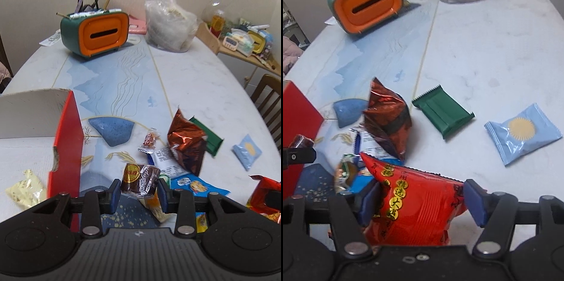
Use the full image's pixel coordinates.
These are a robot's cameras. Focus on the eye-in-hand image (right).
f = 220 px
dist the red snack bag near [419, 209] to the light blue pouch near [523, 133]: 182 millimetres
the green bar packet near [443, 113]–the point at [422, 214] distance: 202 millimetres
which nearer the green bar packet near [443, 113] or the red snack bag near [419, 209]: the red snack bag
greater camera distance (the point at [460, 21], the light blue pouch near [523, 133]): the point at [460, 21]
